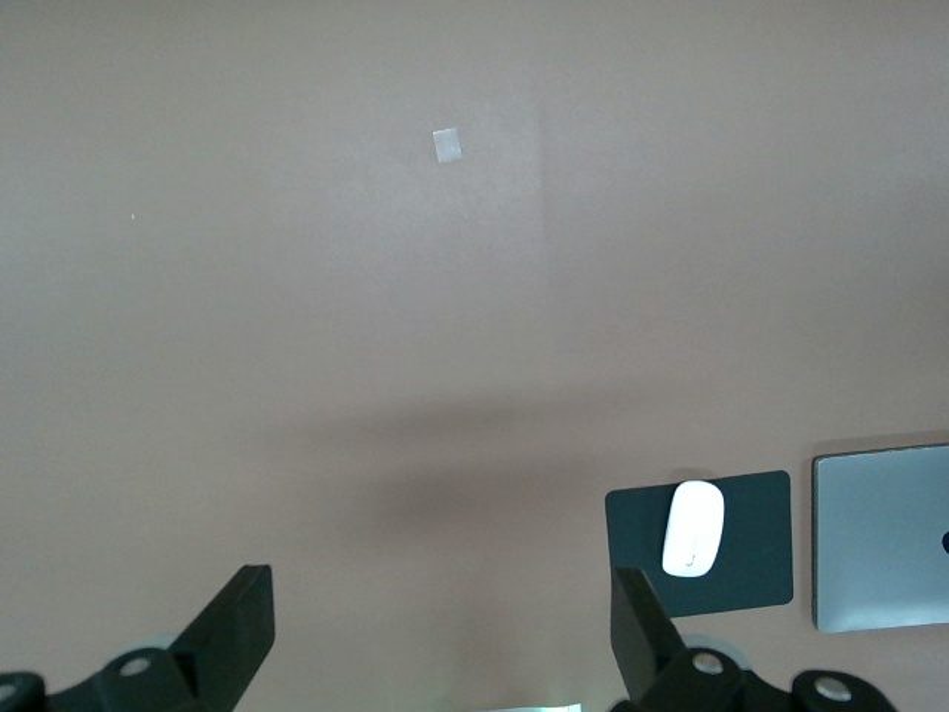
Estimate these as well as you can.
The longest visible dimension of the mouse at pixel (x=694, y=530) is 11.2cm.
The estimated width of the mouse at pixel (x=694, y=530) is 6.0cm.
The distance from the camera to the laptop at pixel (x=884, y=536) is 64.1cm.
